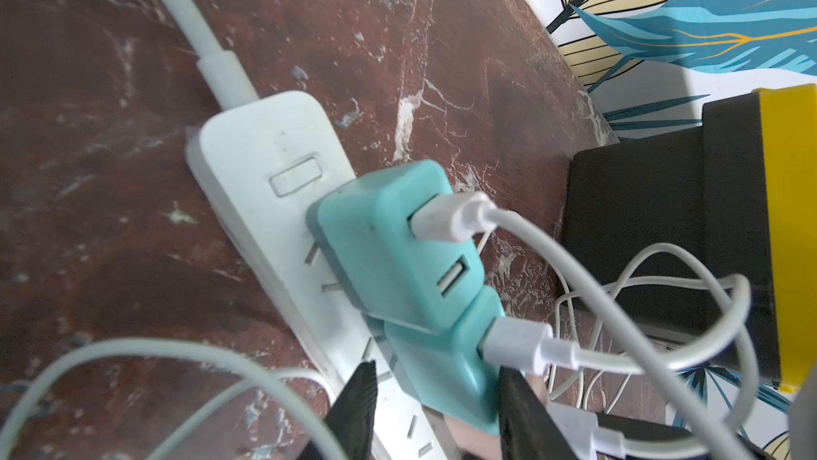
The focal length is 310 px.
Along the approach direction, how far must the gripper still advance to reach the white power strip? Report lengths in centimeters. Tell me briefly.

Around 2.9 centimeters to go.

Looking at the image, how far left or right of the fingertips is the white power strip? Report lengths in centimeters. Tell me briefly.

Approximately 5.2 centimeters left.

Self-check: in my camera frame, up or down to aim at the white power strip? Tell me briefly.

Up in the wrist-cam view.

